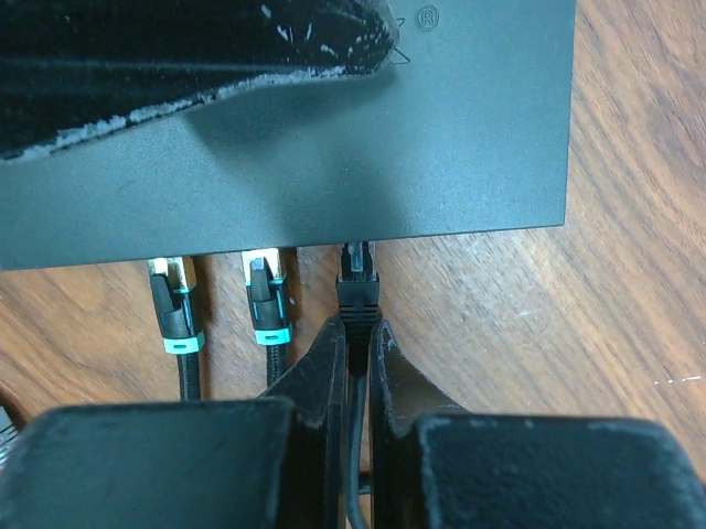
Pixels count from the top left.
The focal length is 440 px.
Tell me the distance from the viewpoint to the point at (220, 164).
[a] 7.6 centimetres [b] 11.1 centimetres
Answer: [b]
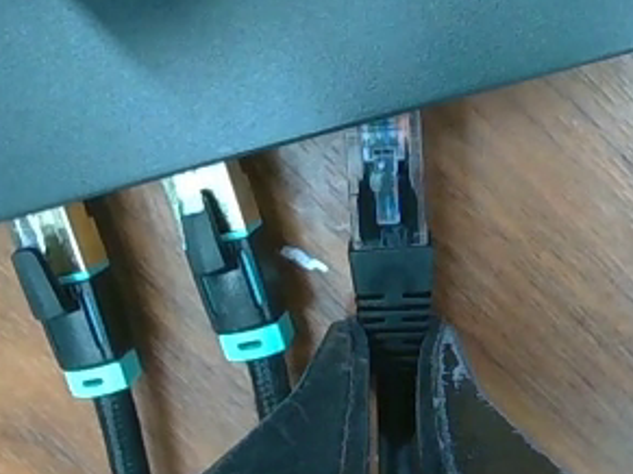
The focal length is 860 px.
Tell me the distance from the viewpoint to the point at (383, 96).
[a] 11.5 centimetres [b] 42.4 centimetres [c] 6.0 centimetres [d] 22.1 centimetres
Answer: [a]
